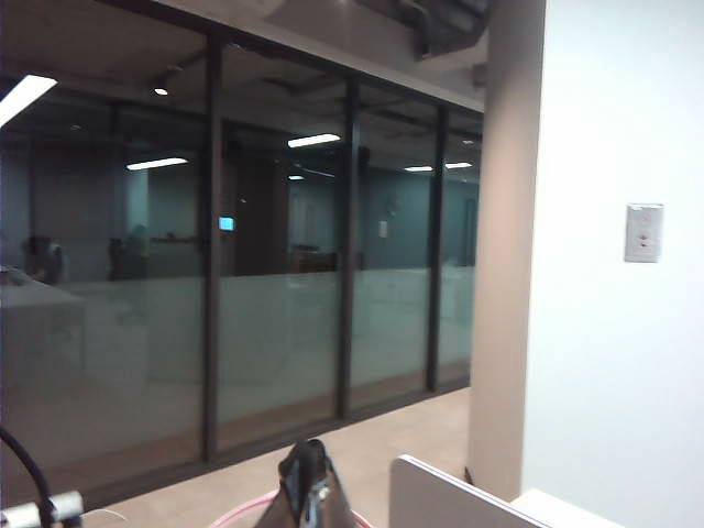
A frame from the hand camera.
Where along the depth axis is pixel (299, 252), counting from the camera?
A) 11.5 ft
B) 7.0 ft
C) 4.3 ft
A)
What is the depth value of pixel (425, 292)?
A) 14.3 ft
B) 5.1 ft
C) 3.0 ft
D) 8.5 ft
A)
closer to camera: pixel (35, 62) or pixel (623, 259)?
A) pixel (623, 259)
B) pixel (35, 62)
A)
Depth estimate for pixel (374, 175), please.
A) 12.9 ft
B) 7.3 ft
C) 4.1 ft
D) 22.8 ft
A)
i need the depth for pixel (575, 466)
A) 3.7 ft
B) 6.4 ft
B)
